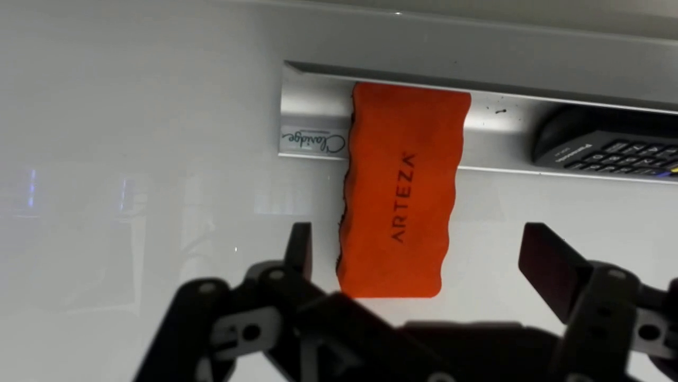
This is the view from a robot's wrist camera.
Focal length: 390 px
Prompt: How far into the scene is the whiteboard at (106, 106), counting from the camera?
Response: 21.6 cm.

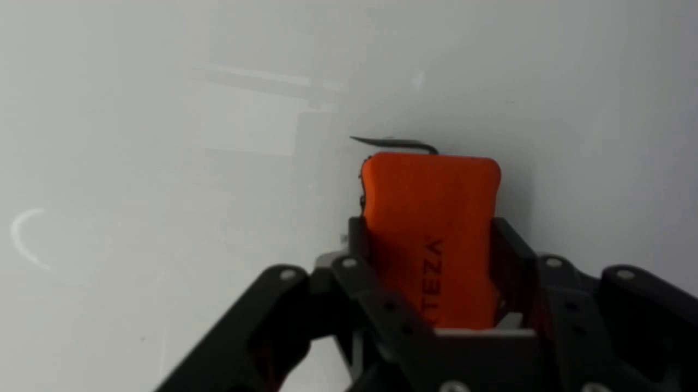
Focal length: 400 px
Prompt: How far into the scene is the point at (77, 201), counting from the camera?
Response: 17.0 cm.

